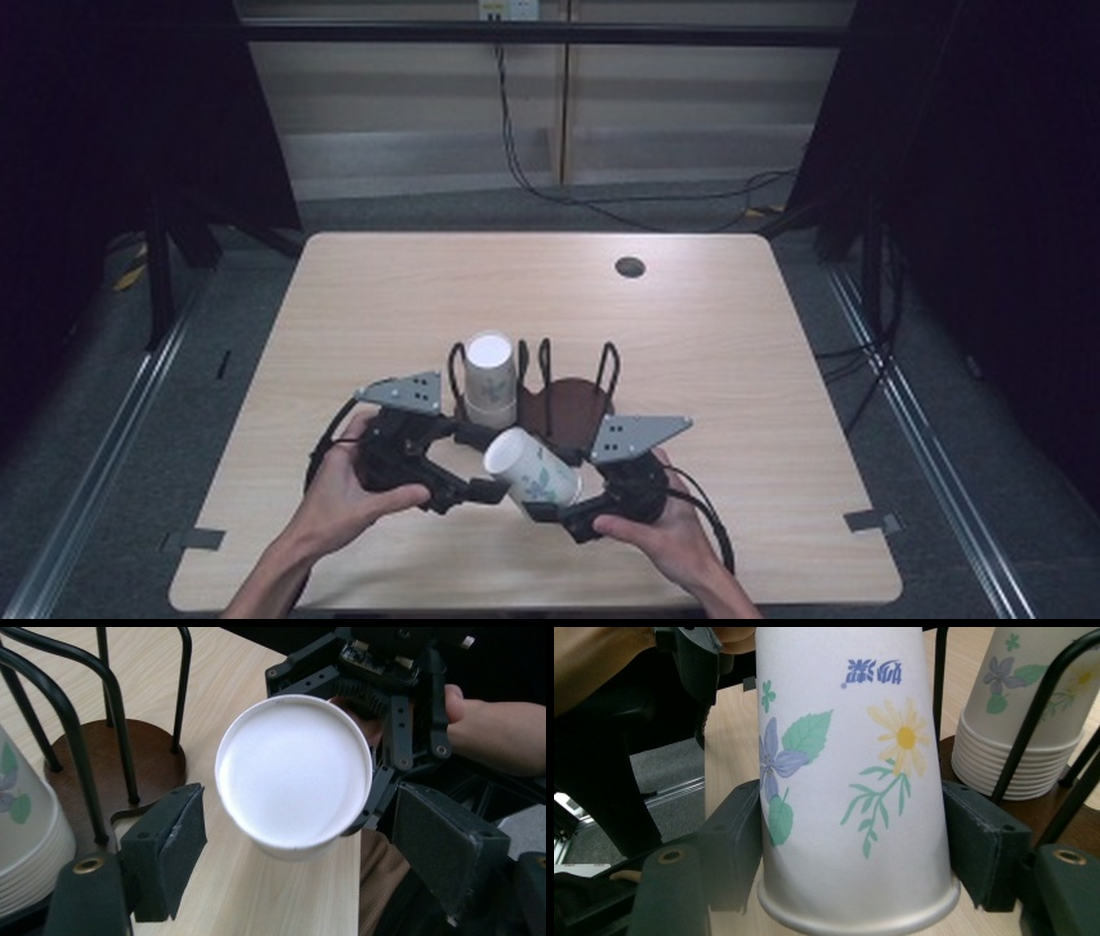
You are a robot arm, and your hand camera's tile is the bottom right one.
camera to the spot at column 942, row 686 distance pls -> 191 mm
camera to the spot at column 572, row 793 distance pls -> 353 mm
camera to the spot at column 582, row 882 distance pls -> 273 mm
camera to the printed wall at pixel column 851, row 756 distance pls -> 59 mm
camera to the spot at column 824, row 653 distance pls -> 60 mm
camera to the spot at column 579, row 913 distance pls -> 241 mm
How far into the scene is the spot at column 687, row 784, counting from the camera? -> 1310 mm
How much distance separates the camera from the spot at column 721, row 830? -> 61 mm
